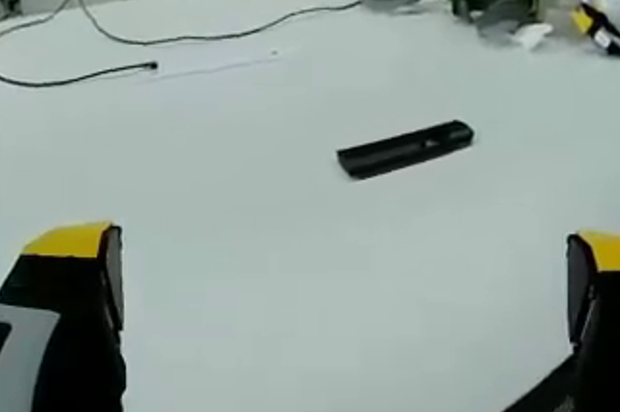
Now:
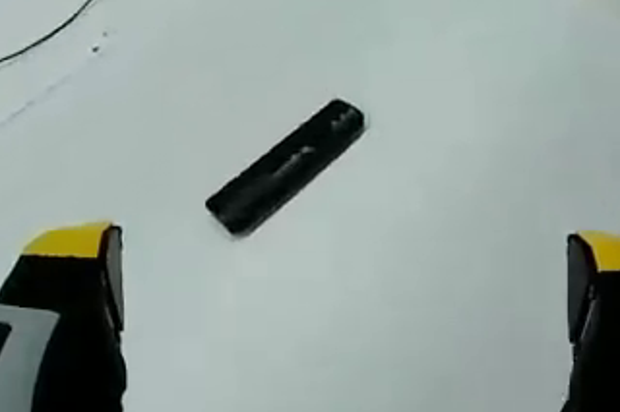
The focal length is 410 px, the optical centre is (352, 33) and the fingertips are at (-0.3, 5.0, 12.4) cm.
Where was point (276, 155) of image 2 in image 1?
[402, 139]
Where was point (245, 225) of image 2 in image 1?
[364, 172]
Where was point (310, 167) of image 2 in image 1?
[426, 153]
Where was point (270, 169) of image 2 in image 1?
[395, 145]
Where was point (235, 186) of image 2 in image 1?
[365, 149]
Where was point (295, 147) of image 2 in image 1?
[418, 139]
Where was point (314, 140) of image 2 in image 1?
[434, 137]
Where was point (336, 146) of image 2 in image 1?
[448, 147]
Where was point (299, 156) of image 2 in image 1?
[420, 145]
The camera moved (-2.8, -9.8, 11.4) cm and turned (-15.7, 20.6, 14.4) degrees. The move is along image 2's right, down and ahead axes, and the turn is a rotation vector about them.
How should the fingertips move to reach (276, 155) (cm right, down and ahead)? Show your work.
In image 1: (402, 139)
Lens distortion: small
With the camera's turn undone = (402, 139) rotated by (15.7, -20.6, -14.4) degrees = (264, 28)
Shift in y = 28 - 155 = -127 px
Pixels from centre = 28 - 33 = -5 px
Depth = (focal length · move down - pixels from centre · move ahead) / shift = (410 · (-9.8) - (-5) · 11.4) / (-127) = (-4018 - (-57)) / (-127) = -3961 / (-127) = 31.2 cm
Right of the camera ≈ -6.1 cm
Down from the camera ≈ 9.8 cm
Offset = (right, down, depth) - fingertips = (-6.1, 9.8, 31.2) - (-0.3, 5.0, 12.4) = (-5.8, 4.8, 18.8) cm
Would the fingertips close on that exact spot? no
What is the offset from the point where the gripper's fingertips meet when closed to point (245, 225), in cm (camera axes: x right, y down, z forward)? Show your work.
In image 1: (364, 172)
Lens distortion: too large to triangulate
Depth by eye ≈ 26.2 cm
Right of the camera ≈ -7.7 cm
Down from the camera ≈ 13.7 cm
Offset = (right, down, depth) - fingertips = (-7.7, 13.7, 26.2) - (-0.3, 5.0, 12.4) = (-7.4, 8.7, 13.8) cm
Would the fingertips close on that exact spot? no
